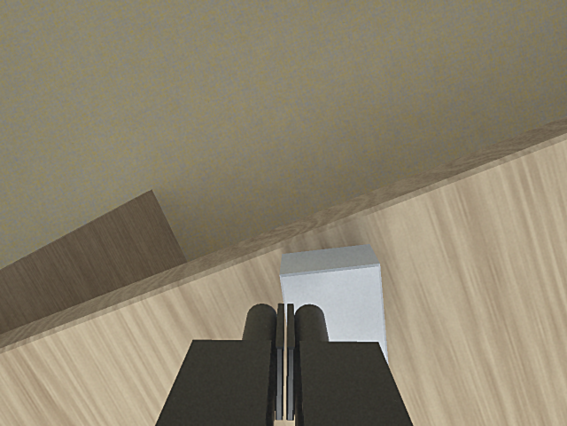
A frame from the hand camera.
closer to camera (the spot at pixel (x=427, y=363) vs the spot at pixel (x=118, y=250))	The spot at pixel (x=427, y=363).
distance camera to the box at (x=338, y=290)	6.1 in.
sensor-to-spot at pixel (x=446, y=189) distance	6.6 in.
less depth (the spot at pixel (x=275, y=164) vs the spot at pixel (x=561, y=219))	The spot at pixel (x=561, y=219).
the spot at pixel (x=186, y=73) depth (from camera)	37.0 in.
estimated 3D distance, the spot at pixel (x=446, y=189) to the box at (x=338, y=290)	2.4 in.
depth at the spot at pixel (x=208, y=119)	37.9 in.
